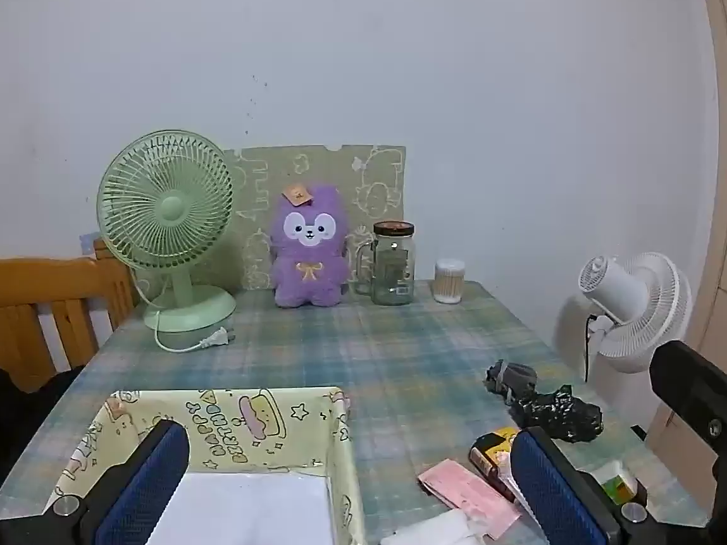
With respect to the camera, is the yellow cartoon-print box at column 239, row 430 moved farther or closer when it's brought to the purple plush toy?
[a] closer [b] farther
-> [b]
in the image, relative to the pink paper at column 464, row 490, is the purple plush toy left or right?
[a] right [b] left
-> [b]
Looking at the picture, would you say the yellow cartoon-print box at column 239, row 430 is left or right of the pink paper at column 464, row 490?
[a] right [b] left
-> [b]
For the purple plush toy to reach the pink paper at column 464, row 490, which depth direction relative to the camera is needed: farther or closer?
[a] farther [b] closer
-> [b]
